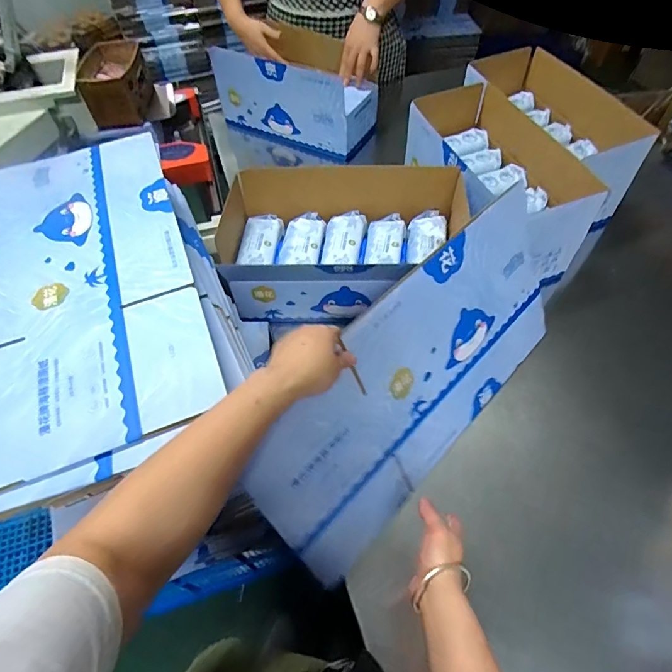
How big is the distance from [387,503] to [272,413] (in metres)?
0.31

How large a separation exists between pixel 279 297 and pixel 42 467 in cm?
46.5

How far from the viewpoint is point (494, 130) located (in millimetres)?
1074

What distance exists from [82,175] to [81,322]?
33.2 cm

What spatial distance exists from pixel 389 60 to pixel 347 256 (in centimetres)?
106.0

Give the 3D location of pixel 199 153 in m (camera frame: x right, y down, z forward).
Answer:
(-0.354, -0.471, 1.126)

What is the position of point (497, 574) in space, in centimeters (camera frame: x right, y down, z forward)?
(23.0, 34.1, 61.7)

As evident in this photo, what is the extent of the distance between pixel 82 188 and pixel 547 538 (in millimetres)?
902

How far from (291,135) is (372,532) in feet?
3.52

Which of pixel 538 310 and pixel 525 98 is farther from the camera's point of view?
pixel 525 98

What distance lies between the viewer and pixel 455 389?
0.68 m

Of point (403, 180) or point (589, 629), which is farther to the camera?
point (403, 180)

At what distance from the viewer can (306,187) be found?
887 millimetres

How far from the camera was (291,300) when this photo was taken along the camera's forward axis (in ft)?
2.65

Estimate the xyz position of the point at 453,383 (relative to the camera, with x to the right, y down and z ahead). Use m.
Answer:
(0.183, 0.074, 0.675)

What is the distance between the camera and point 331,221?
875mm

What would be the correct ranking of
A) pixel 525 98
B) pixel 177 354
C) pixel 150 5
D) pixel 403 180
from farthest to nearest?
pixel 150 5 → pixel 525 98 → pixel 403 180 → pixel 177 354

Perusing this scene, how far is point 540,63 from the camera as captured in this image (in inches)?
45.48

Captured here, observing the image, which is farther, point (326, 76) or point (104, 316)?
point (326, 76)

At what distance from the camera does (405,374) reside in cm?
58.8

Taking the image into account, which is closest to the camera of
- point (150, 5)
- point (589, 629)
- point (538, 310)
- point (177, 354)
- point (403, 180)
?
point (177, 354)

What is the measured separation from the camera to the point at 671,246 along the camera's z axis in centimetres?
128.0

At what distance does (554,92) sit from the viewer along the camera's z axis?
1.17 m
